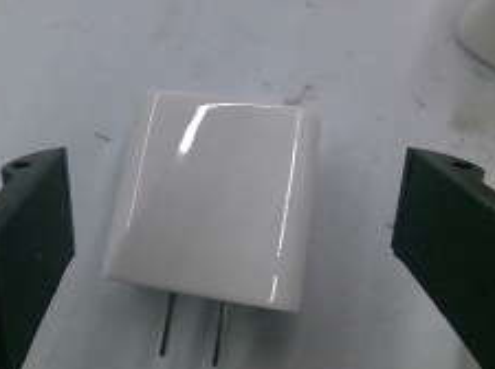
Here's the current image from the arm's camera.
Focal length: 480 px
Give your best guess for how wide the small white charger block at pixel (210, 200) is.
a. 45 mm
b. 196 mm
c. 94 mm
a.

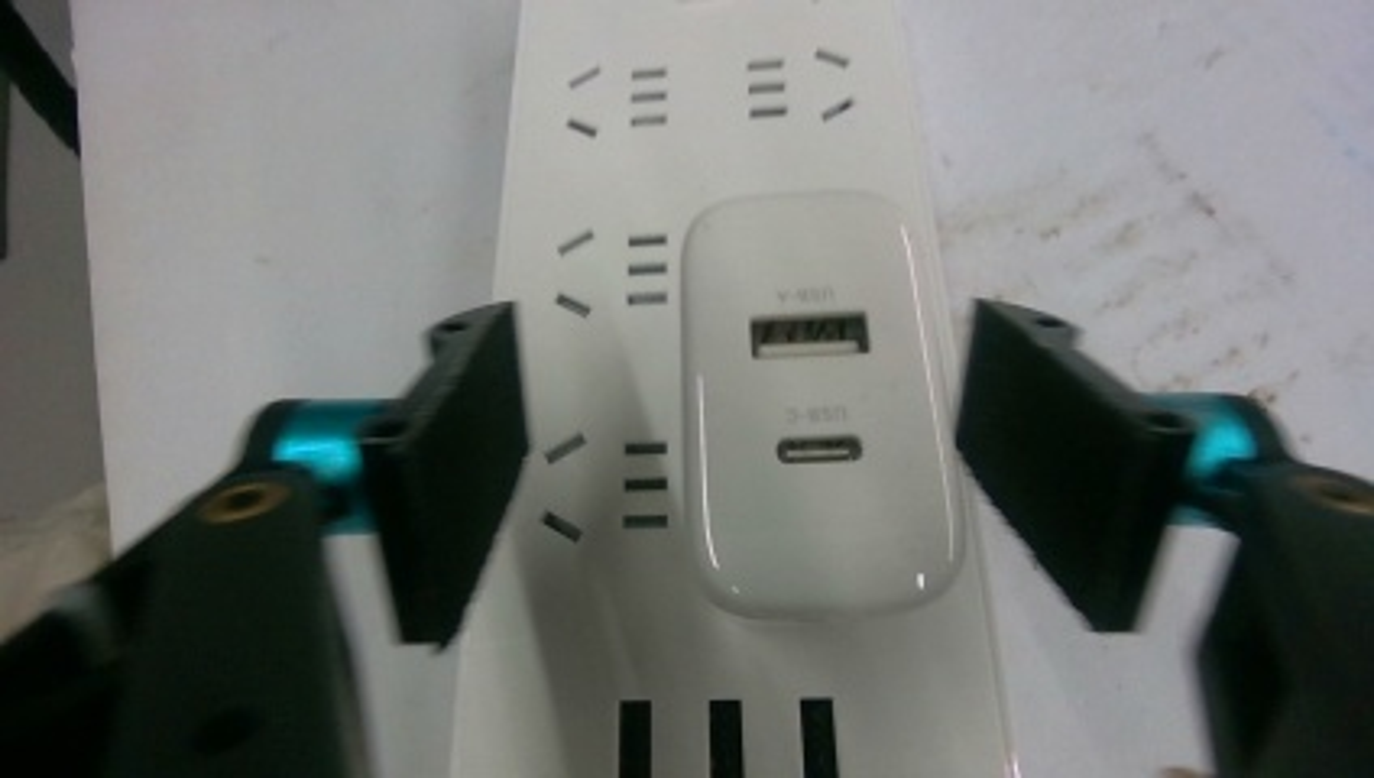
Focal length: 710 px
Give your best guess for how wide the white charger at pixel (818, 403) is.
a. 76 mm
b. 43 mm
b.

